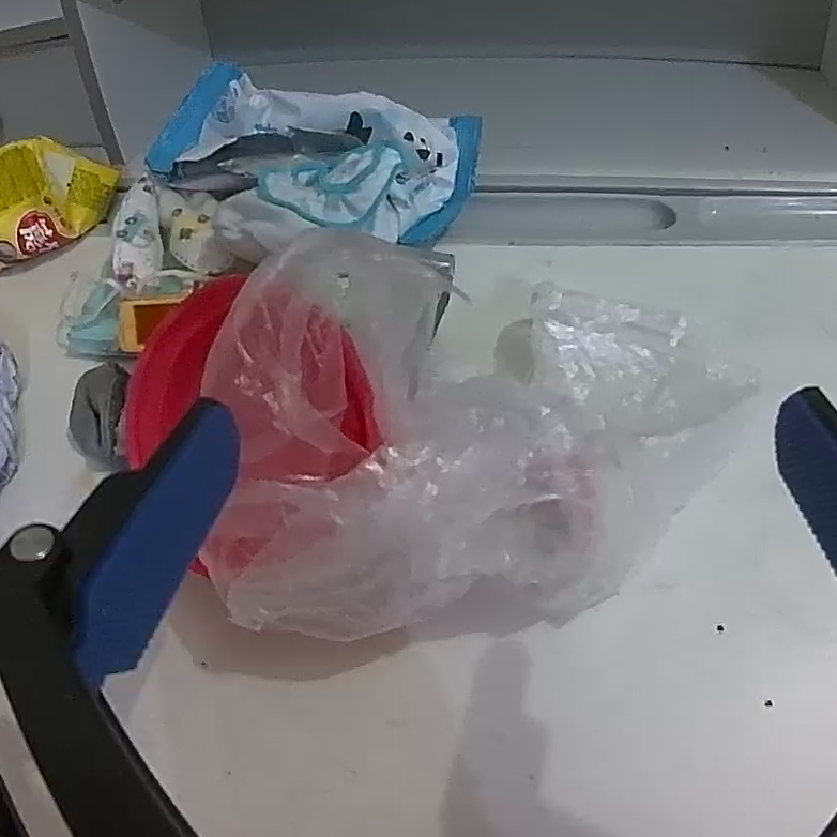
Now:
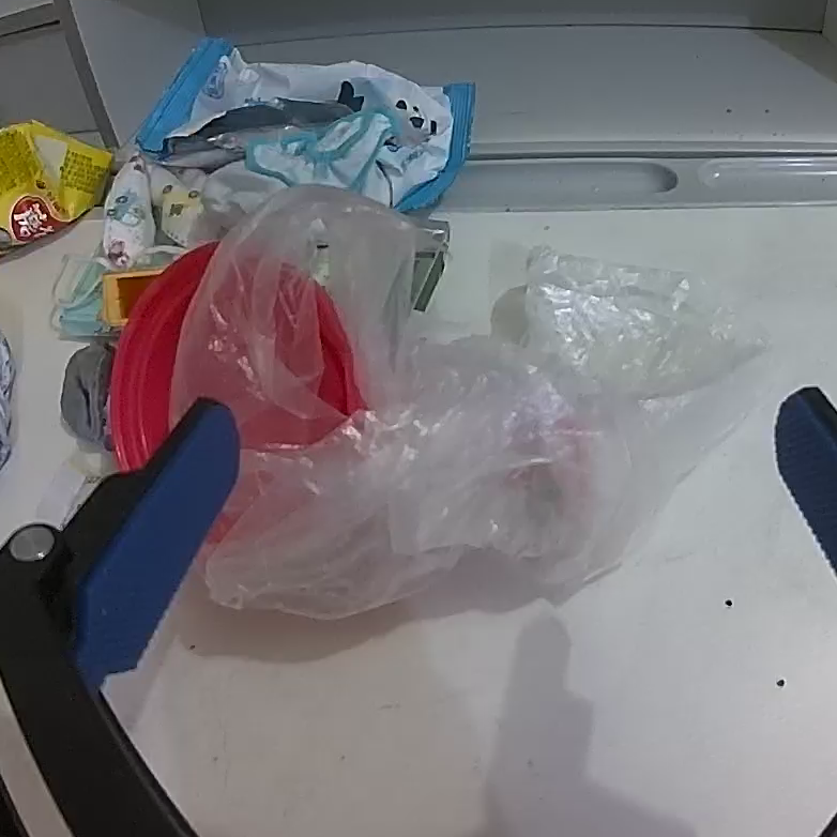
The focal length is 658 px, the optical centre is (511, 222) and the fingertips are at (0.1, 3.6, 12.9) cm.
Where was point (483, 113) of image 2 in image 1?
[488, 146]
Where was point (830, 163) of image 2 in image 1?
[823, 202]
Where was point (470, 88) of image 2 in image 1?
[476, 121]
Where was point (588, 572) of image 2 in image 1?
[587, 598]
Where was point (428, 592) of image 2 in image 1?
[437, 616]
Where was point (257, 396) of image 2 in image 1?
[282, 430]
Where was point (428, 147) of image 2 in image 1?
[434, 178]
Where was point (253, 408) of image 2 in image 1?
[276, 440]
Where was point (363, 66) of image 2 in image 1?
[372, 98]
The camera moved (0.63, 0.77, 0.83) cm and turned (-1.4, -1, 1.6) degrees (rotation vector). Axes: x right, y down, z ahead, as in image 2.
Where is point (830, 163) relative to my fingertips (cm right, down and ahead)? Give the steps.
Match in image 1: (823, 202)
Lens distortion: too large to triangulate
Depth ~ 31.0 cm
Right of the camera ~ 16.4 cm
Down from the camera ~ -3.1 cm
From the fingertips = (right, down, depth) - fingertips = (16.4, -3.1, 31.0) - (0.1, 3.6, 12.9) = (16.3, -6.7, 18.1) cm
Between the fingers? no
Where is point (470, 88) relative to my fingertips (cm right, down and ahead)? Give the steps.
Match in image 1: (476, 121)
Lens distortion: too large to triangulate
Depth ~ 31.9 cm
Right of the camera = (x - centre x) * depth / focal length = (470 - 511) * 31.9 / 658 = -2.0 cm
Down from the camera = (y - centre y) * depth / focal length = (88 - 222) * 31.9 / 658 = -6.5 cm
From the fingertips = (right, down, depth) - fingertips = (-2.0, -6.5, 31.9) - (0.1, 3.6, 12.9) = (-2.1, -10.1, 19.0) cm
Between the fingers? no
